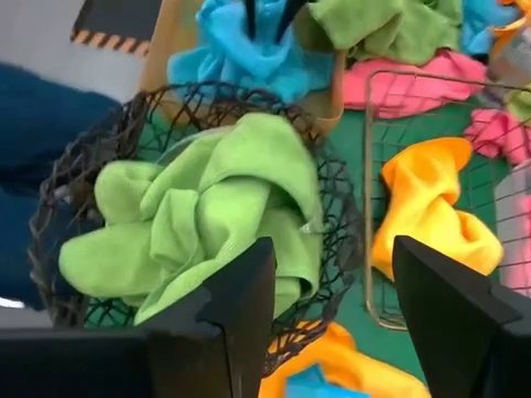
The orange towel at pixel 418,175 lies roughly 38.8 cm from the fingertips.
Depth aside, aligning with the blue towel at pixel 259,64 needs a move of 5.6 cm to the left and 5.4 cm up.
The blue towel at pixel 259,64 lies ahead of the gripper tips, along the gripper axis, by 35.6 cm.
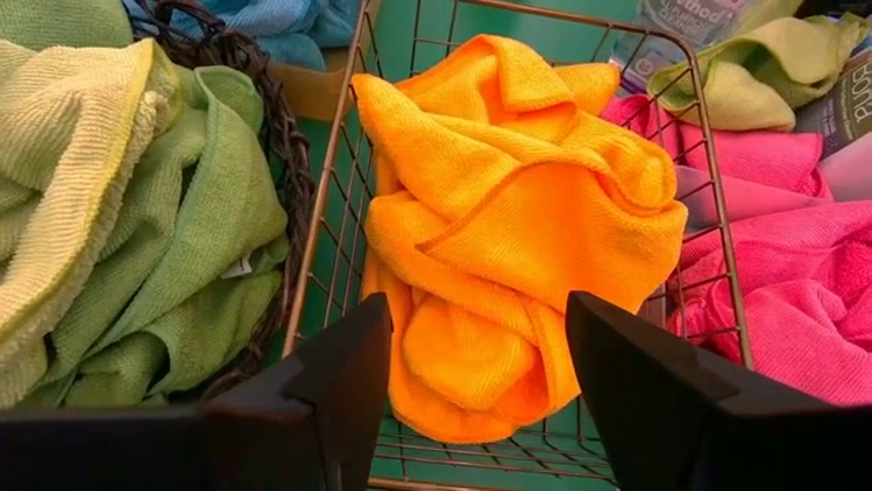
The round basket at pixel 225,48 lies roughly 25.9 cm from the fingertips.
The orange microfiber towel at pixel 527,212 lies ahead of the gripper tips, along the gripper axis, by 11.5 cm.
